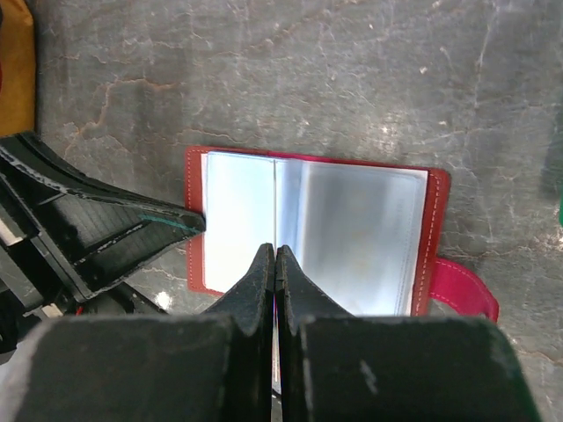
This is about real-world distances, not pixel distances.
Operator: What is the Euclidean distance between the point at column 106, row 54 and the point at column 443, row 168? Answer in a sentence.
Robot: The point at column 106, row 54 and the point at column 443, row 168 sit about 27 centimeters from each other.
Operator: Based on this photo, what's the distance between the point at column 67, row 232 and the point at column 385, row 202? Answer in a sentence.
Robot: The 3D distance between the point at column 67, row 232 and the point at column 385, row 202 comes to 18 centimeters.
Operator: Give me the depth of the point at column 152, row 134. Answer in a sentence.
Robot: The point at column 152, row 134 lies at roughly 27 centimeters from the camera.
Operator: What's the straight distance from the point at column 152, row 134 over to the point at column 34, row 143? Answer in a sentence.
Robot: A string stretched from the point at column 152, row 134 to the point at column 34, row 143 would measure 8 centimeters.
